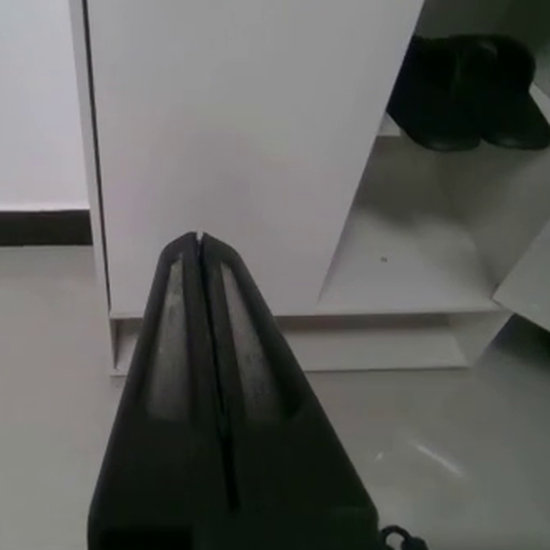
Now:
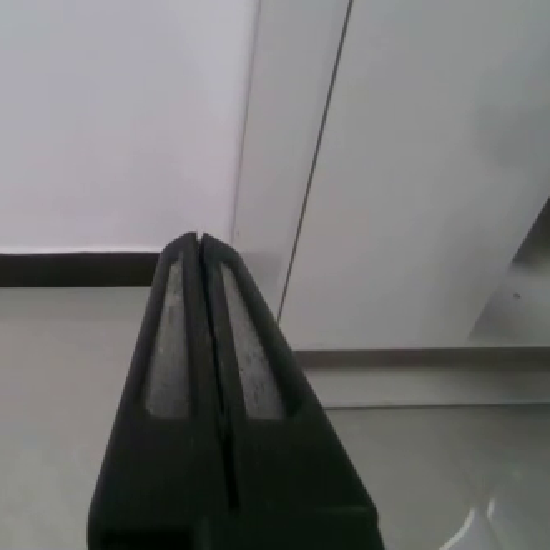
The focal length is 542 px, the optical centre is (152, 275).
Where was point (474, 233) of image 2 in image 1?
[293, 195]
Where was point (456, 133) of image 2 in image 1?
[241, 85]
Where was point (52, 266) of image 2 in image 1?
out of view
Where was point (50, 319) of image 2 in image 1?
out of view
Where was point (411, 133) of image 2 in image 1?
[189, 85]
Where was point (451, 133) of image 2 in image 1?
[235, 85]
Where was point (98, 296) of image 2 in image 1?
out of view
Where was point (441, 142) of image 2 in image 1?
[226, 94]
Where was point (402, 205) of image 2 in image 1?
[203, 164]
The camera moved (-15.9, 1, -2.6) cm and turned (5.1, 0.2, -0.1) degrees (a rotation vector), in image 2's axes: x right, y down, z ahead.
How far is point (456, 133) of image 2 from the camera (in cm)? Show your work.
Same point in image 1: (241, 85)
Lens distortion: small
Corrected for the turn = (241, 85) rotated by (-5.1, -0.2, 0.1) degrees = (237, 138)
Parallax in x = 237 - 456 = -219 px
Pixels from centre = 237 - 152 = 85 px
Depth = (focal length · move right - pixels from centre · move ahead) / parallax = (542 · (-15.9) - 85 · (-2.6)) / (-219) = (-8617.8 - (-221)) / (-219) = -8396.8 / (-219) = 38.3 cm
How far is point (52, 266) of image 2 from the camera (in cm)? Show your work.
Same point in image 1: out of view, so can't triangulate
Estimated depth ≈ 68.2 cm
